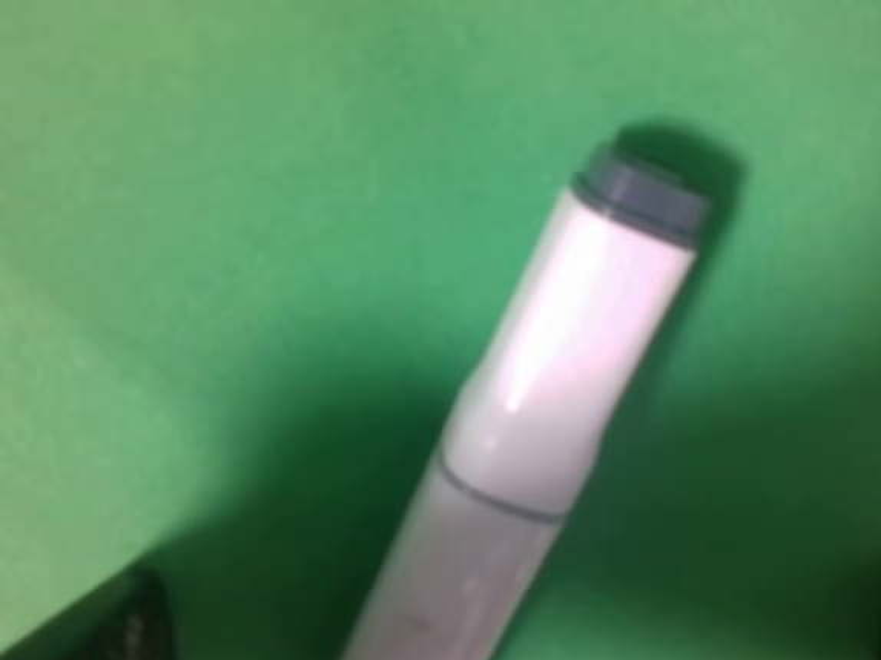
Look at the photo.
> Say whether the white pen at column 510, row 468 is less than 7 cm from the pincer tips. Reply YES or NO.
YES
